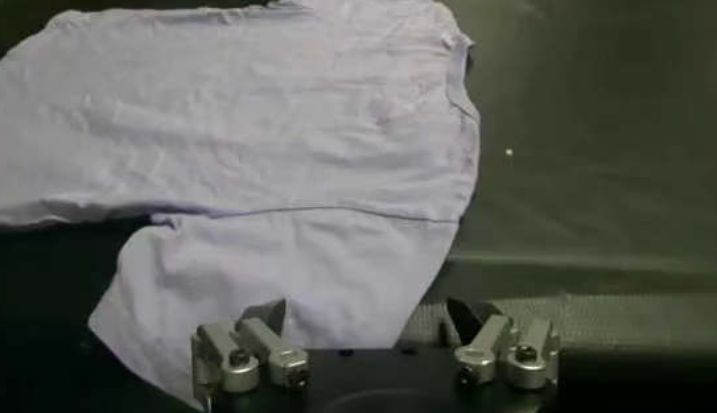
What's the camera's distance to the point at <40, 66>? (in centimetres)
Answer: Estimated at 48.4 cm.
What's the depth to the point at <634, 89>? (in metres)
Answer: The camera is 0.390 m from the point at <634, 89>.
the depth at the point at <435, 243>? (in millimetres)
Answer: Maybe 276 mm.
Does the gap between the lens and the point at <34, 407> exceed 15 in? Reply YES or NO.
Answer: NO.
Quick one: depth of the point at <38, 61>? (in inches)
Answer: The point at <38, 61> sits about 19.5 in away.
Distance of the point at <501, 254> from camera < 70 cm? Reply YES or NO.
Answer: YES.
